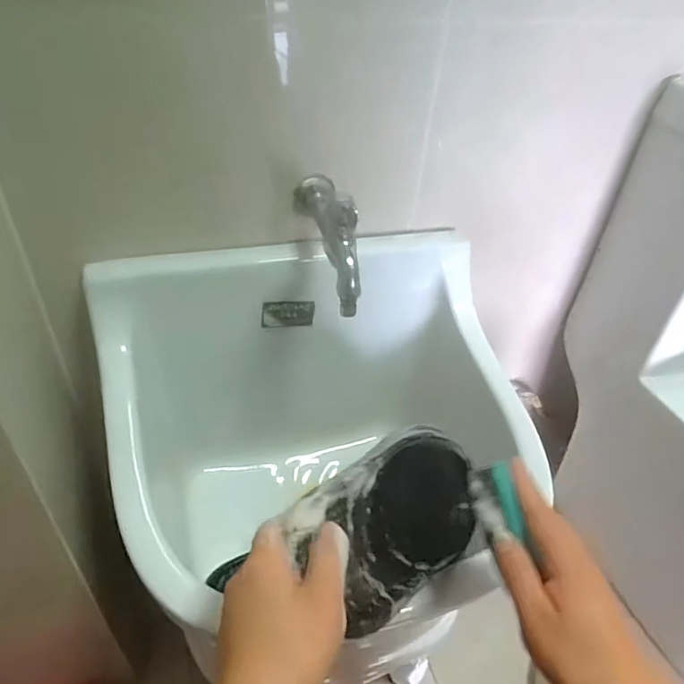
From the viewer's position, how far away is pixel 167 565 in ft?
1.46

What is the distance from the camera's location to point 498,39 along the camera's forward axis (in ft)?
2.53

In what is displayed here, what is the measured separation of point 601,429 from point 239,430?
0.60m

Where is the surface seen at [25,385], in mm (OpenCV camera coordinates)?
(-332, 46, 574)

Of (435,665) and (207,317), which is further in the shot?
(435,665)

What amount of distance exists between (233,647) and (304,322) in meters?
0.41

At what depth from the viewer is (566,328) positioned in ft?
2.91

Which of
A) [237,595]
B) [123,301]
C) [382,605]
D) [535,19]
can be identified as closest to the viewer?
[237,595]

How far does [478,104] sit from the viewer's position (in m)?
0.81

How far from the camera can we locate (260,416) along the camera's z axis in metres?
0.68

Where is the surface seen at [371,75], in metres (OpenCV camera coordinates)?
(0.045, -0.410, 0.843)

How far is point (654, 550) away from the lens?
875 mm

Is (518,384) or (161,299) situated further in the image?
(518,384)

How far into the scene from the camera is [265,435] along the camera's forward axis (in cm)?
69.6

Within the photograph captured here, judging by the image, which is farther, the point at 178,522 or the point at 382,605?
the point at 178,522

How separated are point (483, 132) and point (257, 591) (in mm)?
739

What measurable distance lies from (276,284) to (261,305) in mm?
30

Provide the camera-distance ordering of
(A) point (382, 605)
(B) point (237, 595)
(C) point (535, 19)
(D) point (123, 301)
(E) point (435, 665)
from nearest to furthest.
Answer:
(B) point (237, 595)
(A) point (382, 605)
(D) point (123, 301)
(C) point (535, 19)
(E) point (435, 665)

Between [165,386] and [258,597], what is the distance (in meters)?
0.36

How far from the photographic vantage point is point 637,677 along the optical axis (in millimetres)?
298

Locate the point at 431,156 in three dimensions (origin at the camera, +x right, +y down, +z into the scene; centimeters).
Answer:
(14.1, -29.5, 86.8)

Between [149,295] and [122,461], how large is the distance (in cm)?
17.1

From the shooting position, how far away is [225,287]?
602mm
